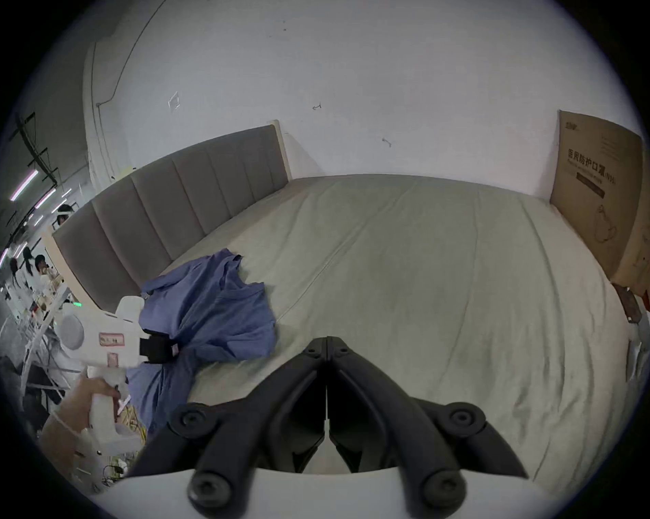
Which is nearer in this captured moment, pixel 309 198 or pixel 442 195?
pixel 442 195

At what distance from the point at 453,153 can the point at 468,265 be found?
683 mm

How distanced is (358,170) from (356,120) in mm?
263

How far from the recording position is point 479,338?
0.667 ft

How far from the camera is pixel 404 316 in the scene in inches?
10.46

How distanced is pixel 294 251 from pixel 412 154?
0.746 m

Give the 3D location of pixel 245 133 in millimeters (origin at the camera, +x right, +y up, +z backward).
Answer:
(-371, 594, -738)

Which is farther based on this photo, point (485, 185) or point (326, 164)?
point (326, 164)

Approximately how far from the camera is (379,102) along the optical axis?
67.2cm

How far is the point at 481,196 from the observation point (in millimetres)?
556

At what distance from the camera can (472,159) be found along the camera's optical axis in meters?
0.638

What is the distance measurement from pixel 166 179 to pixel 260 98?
77.2 cm

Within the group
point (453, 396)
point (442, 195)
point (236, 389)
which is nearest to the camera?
point (453, 396)

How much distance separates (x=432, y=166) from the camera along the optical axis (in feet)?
2.485

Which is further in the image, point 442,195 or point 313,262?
point 442,195

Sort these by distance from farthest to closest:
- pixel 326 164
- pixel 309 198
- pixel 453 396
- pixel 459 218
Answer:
pixel 326 164
pixel 309 198
pixel 459 218
pixel 453 396

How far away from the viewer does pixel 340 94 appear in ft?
2.324

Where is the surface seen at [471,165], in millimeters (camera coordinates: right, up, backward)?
(673, 433, -660)

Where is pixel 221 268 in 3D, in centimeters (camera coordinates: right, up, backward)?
(-25.7, -2.3, -43.7)

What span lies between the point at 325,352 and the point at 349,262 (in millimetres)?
303

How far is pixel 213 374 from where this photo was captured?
22.8 cm

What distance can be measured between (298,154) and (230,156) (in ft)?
1.419

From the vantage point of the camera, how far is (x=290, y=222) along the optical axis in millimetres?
586
